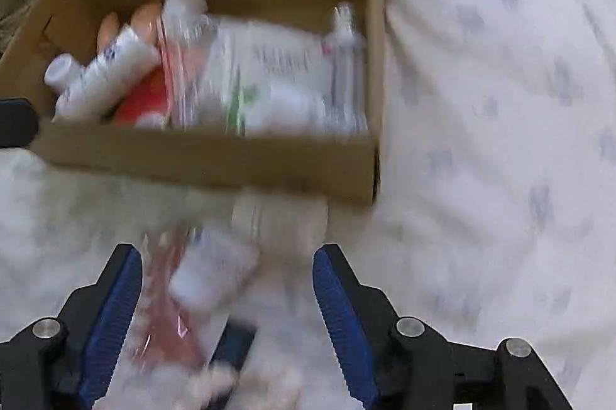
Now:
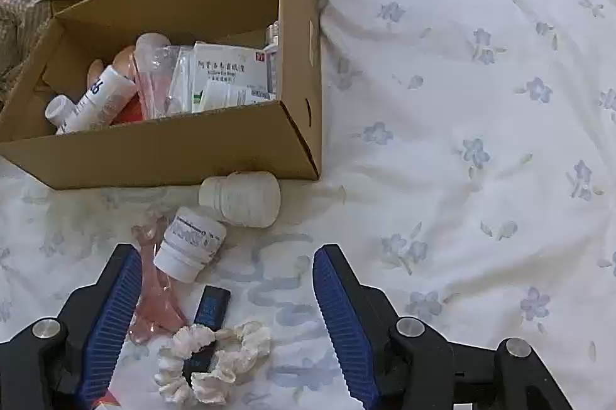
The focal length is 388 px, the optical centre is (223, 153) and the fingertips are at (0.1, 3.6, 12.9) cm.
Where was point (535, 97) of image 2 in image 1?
[605, 154]
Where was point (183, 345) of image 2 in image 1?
[201, 388]
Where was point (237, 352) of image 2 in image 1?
[262, 398]
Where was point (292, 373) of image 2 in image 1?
out of view
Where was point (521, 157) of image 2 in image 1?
[583, 219]
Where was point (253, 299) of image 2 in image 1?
[282, 340]
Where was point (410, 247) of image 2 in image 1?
[464, 304]
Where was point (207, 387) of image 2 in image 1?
out of view
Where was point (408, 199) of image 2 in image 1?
[468, 250]
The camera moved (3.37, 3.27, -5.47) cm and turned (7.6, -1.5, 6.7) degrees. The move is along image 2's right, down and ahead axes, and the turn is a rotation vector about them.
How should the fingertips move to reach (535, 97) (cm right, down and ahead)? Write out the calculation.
Same point in image 1: (605, 154)
Lens distortion: too large to triangulate
Estimated depth ≈ 21.2 cm
Right of the camera ≈ 22.7 cm
Down from the camera ≈ -4.1 cm
Offset = (right, down, depth) − fingertips = (22.7, -4.1, 21.2) − (0.1, 3.6, 12.9) = (22.6, -7.7, 8.3) cm
Between the fingers? no
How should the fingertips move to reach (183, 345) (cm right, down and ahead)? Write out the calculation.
Same point in image 1: (201, 388)
Lens distortion: too large to triangulate
Estimated depth ≈ 22.4 cm
Right of the camera ≈ -2.5 cm
Down from the camera ≈ 12.3 cm
Offset = (right, down, depth) − fingertips = (-2.5, 12.3, 22.4) − (0.1, 3.6, 12.9) = (-2.6, 8.7, 9.5) cm
Between the fingers? no
